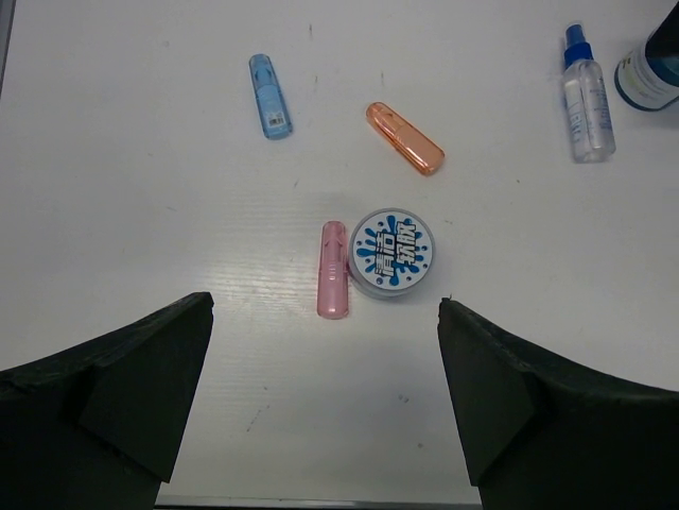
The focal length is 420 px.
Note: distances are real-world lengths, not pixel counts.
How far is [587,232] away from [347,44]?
0.287 meters

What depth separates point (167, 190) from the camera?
14.99 inches

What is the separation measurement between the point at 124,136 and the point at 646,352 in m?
0.509

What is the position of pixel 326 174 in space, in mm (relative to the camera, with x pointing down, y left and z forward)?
(-77, 12, 383)

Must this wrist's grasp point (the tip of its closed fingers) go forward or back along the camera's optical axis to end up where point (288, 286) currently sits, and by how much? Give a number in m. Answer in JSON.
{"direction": "forward", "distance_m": 0.218}

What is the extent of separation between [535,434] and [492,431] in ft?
0.071

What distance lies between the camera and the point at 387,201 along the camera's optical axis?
380 mm

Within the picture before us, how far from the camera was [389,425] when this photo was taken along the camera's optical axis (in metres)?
0.349

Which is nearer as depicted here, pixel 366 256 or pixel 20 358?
pixel 366 256

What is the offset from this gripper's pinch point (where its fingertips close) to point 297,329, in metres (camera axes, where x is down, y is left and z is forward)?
(0.045, 0.030, 0.212)

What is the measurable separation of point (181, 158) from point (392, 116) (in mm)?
198

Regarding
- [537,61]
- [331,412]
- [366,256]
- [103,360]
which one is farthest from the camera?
[537,61]

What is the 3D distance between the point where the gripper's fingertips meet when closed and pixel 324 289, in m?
0.209

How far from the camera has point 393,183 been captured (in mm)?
382

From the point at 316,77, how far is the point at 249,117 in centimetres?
7.5

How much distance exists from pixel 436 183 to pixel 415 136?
0.152 feet

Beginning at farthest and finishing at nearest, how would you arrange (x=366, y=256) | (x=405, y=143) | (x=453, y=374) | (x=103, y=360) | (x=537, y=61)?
(x=537, y=61) → (x=405, y=143) → (x=366, y=256) → (x=453, y=374) → (x=103, y=360)

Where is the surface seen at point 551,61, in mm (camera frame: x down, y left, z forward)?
(-192, -206, 402)

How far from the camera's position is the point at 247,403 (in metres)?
0.352

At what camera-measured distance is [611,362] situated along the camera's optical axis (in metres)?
0.356

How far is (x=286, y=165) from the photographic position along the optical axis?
385 millimetres

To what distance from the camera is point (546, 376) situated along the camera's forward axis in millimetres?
77

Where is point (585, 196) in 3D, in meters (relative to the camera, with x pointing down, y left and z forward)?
(-0.058, -0.226, 0.380)

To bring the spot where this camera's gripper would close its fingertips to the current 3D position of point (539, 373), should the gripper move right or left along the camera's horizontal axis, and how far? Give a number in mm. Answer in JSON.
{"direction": "right", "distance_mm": 44}

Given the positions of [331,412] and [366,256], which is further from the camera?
[331,412]

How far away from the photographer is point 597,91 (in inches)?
14.50

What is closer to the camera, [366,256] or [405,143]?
[366,256]
